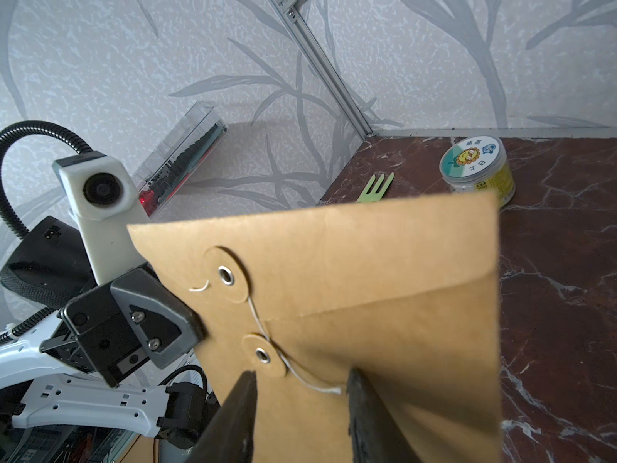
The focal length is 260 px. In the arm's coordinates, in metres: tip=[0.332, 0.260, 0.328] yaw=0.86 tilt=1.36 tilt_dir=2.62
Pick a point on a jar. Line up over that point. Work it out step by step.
Jar: at (474, 164)
Spot straight below the gripper: (317, 389)
Offset right in the picture ~ 0.137 m
Offset up in the picture ~ 0.312 m
Picture right, in the arm's axes = (cos(yaw), sin(yaw)) = (cos(0.86), sin(0.86)) = (0.652, 0.758)
Picture up, in the arm's axes = (-sin(yaw), cos(yaw)) = (-0.758, 0.652)
Move = offset right * picture right + offset up * picture up = 0.137 * (0.652, 0.758) + 0.312 * (-0.758, 0.652) = (-0.147, 0.307) m
Goal = tip + move = (0.332, 0.260) + (-0.147, 0.307) = (0.185, 0.567) m
Distance to move = sqrt((-0.147)**2 + 0.307**2) = 0.340 m
Lined up already (within 0.02 m)? 0.340 >= 0.02, so no
